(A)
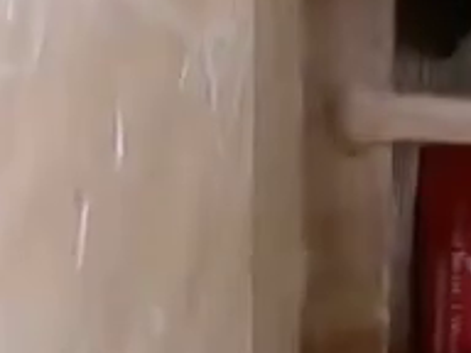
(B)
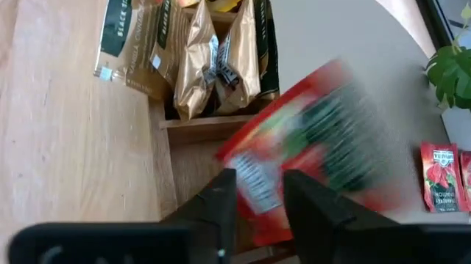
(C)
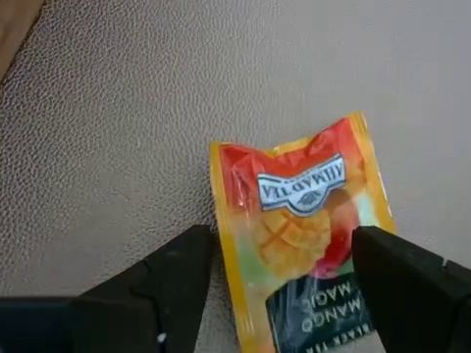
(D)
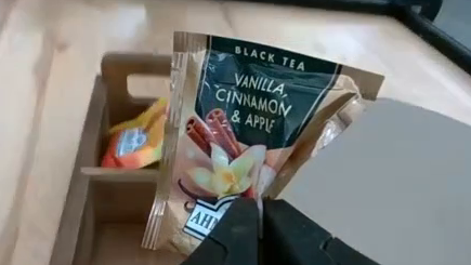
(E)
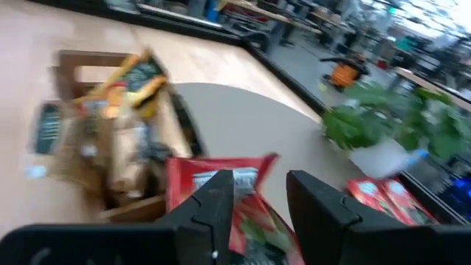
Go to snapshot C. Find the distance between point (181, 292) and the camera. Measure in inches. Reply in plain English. Maybe 2.9 inches.
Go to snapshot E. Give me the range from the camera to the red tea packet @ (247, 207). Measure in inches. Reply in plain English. Somewhere near 4.8 inches.
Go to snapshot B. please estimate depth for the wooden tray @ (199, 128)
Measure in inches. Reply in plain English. Looks like 5.6 inches.
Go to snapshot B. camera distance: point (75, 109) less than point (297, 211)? no
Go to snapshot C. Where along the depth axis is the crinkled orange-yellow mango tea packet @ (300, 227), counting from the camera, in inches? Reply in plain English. I'd estimate 3.9 inches.
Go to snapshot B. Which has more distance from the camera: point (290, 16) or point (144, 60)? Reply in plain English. Farther: point (290, 16)
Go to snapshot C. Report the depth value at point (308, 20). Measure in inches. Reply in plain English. Roughly 4.7 inches from the viewpoint.
